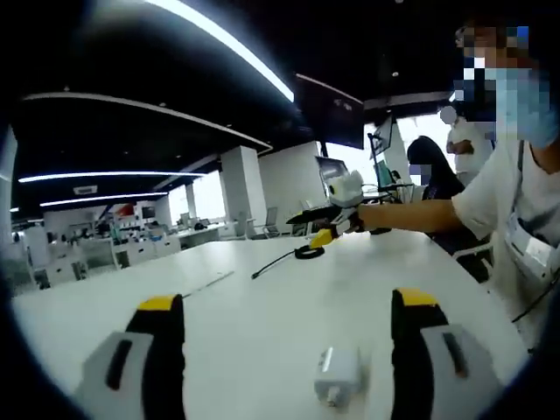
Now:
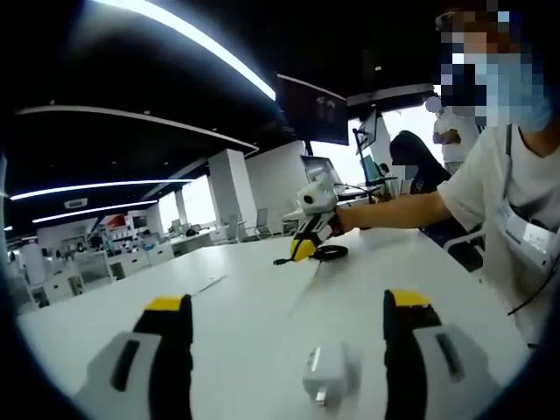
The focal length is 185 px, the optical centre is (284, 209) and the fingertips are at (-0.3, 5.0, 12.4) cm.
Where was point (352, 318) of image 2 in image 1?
[363, 321]
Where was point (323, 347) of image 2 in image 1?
[335, 348]
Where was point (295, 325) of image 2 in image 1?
[305, 325]
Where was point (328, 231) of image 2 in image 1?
[347, 226]
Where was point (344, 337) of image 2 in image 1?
[355, 339]
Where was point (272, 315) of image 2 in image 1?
[281, 314]
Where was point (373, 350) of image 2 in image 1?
[382, 351]
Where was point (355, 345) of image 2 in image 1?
[366, 347]
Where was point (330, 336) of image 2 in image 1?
[340, 337]
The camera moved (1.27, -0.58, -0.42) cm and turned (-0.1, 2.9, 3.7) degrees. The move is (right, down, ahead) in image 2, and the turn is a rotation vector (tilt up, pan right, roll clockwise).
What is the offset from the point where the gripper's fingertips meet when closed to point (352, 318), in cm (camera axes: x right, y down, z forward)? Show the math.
Same point in image 1: (363, 321)
Lens distortion: too large to triangulate
Depth by eye ≈ 20.7 cm
Right of the camera ≈ 9.2 cm
Down from the camera ≈ 14.8 cm
From the fingertips = (right, down, depth) − fingertips = (9.2, 14.8, 20.7) − (-0.3, 5.0, 12.4) = (9.5, 9.8, 8.3) cm
Between the fingers? no
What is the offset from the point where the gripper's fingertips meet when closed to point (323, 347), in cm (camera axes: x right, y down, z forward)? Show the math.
Same point in image 1: (335, 348)
Lens distortion: too large to triangulate
Depth by eye ≈ 13.5 cm
Right of the camera ≈ 3.7 cm
Down from the camera ≈ 12.9 cm
From the fingertips = (right, down, depth) − fingertips = (3.7, 12.9, 13.5) − (-0.3, 5.0, 12.4) = (4.0, 7.9, 1.1) cm
Between the fingers? no
